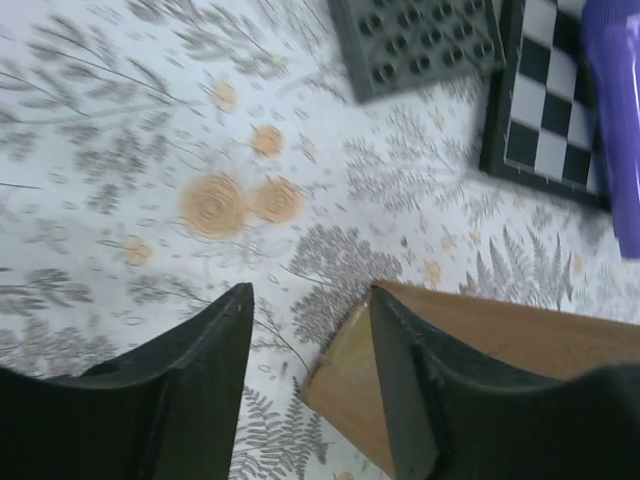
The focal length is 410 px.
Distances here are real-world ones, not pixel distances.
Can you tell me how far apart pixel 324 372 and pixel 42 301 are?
0.562ft

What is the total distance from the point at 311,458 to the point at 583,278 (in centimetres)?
31.8

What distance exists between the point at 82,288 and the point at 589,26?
42.1 cm

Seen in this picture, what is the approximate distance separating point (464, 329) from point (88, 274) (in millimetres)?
203

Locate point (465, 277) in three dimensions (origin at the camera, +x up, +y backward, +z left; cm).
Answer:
(-3.1, -34.0, -12.1)

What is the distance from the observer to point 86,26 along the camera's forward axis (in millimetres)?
220

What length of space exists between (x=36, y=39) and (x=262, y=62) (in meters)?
0.12

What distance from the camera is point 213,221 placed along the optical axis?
0.824 ft

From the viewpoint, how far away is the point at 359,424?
223mm

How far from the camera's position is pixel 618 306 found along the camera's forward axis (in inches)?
17.10

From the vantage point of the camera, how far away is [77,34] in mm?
218

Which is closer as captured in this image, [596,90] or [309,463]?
[309,463]

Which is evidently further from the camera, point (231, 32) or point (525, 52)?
point (525, 52)

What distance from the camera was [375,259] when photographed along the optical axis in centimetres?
30.2

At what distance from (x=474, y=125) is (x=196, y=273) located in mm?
251

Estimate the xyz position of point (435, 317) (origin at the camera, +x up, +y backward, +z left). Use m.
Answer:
(-0.043, -0.226, -0.064)

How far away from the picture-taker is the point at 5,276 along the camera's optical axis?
0.678 feet

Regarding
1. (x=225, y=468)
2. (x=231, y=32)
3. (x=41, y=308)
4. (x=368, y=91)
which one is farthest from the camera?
(x=368, y=91)

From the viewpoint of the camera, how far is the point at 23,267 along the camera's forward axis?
0.689 feet

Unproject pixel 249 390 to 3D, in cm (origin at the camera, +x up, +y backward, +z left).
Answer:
(-9.8, -26.3, 4.6)

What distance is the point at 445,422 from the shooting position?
2.54 inches

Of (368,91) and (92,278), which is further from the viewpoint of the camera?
(368,91)

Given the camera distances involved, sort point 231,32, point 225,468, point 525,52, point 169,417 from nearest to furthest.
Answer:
1. point 169,417
2. point 225,468
3. point 231,32
4. point 525,52
